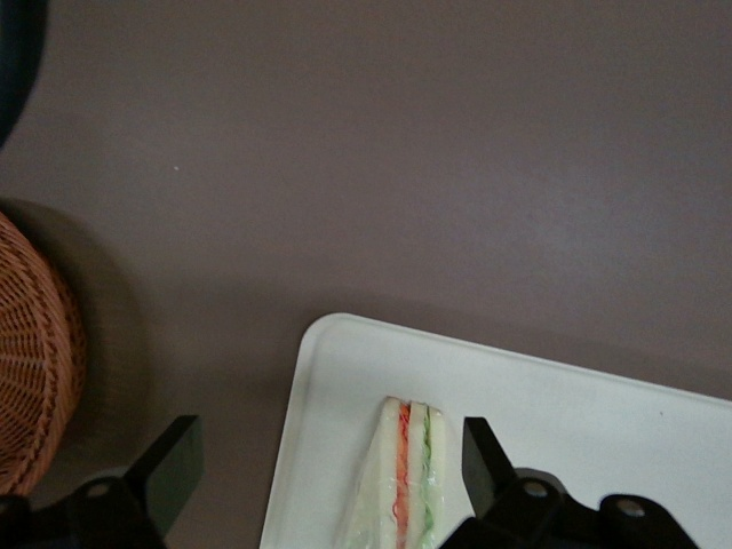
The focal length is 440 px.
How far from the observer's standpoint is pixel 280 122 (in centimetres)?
35.7

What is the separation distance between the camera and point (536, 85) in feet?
1.09

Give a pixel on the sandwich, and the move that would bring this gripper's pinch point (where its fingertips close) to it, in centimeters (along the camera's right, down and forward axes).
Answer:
(399, 486), offset (3.7, 11.3, 19.1)

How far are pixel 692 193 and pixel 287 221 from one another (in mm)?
307

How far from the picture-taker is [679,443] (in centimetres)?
33.5

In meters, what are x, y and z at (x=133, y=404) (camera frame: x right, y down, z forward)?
(-0.205, 0.108, 0.383)

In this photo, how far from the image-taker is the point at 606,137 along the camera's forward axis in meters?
0.33

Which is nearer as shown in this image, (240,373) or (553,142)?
(553,142)

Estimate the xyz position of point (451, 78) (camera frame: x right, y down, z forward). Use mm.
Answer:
(63, -156, 340)

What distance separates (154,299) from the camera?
376mm

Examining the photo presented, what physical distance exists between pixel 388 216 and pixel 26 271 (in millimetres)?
274

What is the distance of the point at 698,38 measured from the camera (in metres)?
0.32

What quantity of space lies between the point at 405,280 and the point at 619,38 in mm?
239

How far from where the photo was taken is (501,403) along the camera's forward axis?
0.35 m

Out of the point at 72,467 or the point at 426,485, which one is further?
the point at 72,467

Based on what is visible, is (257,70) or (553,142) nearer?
(553,142)

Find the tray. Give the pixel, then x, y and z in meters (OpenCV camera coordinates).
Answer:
(571, 412), at (0.157, 0.102, 0.342)

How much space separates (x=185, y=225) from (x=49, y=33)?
0.660 ft

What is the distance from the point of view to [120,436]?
1.265 feet
